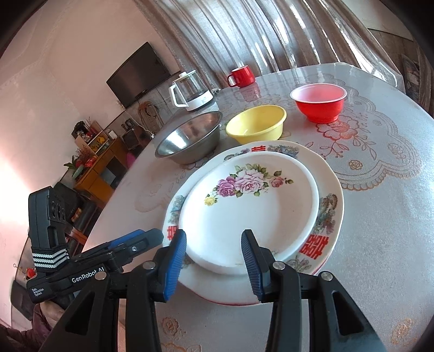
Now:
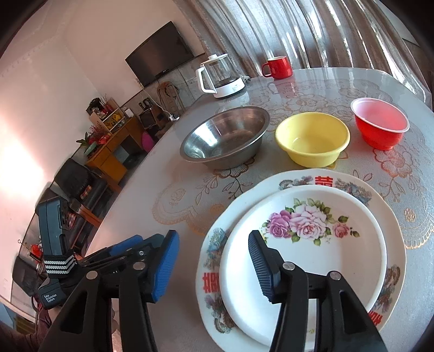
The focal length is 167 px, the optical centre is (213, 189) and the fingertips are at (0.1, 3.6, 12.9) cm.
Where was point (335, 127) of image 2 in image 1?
[274, 111]
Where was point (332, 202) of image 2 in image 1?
[266, 161]
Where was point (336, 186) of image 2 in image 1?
[268, 150]
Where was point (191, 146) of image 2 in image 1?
[164, 149]
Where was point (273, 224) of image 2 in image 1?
[221, 188]
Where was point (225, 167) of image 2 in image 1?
[191, 161]
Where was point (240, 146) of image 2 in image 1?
[199, 140]
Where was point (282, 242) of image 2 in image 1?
[229, 199]
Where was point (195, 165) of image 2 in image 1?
[168, 165]
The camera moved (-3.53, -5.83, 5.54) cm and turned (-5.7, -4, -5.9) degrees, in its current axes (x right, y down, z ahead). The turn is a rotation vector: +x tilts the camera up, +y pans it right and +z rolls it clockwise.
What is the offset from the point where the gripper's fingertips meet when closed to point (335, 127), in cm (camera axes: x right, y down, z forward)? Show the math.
Match in image 1: (274, 111)
Lens distortion: too large to triangulate
Depth by eye ~ 19.2 cm
Right of the camera ~ 18.7 cm
Down from the camera ~ -9.5 cm
Offset = (right, down, depth) - fingertips = (18.7, -9.5, 19.2) - (0.1, 3.6, 12.9) = (18.6, -13.1, 6.3) cm
Is that point where the fingertips would close? no
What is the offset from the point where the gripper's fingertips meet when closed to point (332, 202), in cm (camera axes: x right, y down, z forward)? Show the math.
Match in image 1: (266, 161)
Lens distortion: significant, but it mostly cancels in the depth
Corrected for the turn = (266, 161) rotated by (5.7, 4, 5.9) degrees = (284, 149)
Parallax in y = 149 - 202 = -53 px
Pixels from centre = 149 - 189 = -40 px
Depth = (focal length * move down - pixels from centre * move ahead) / parallax = (167 * (-5.83) - (-40) * 5.54) / (-53) = (-973.61 - (-221.6)) / (-53) = -752.01 / (-53) = 14.2 cm
Right of the camera ~ 12.5 cm
Down from the camera ~ 1.4 cm
Offset = (right, down, depth) - fingertips = (12.5, 1.4, 14.2) - (0.1, 3.6, 12.9) = (12.4, -2.2, 1.3) cm
Is that point where the fingertips would close? no
